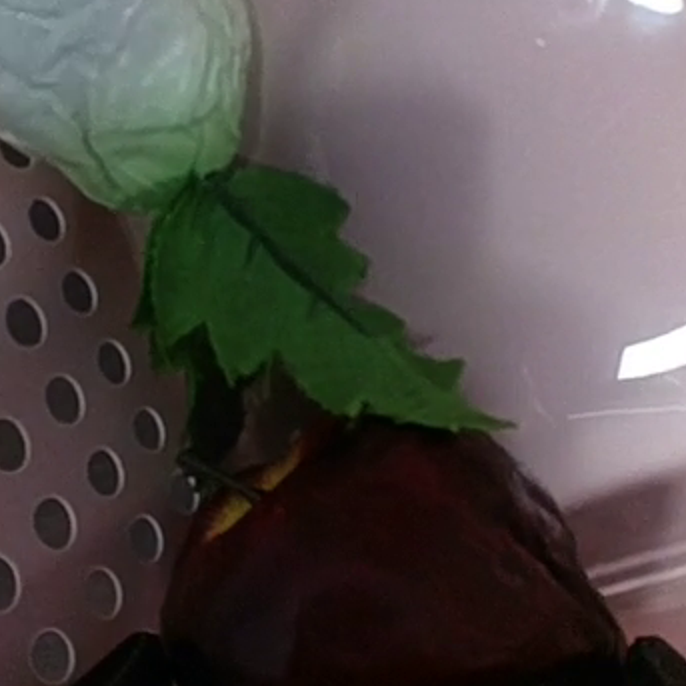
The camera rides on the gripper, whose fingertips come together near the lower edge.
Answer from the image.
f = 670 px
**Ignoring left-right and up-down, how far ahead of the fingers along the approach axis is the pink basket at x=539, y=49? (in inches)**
Roughly 2.1 in.

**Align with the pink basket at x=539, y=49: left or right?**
Right.

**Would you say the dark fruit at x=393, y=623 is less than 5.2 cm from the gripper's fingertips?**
Yes.

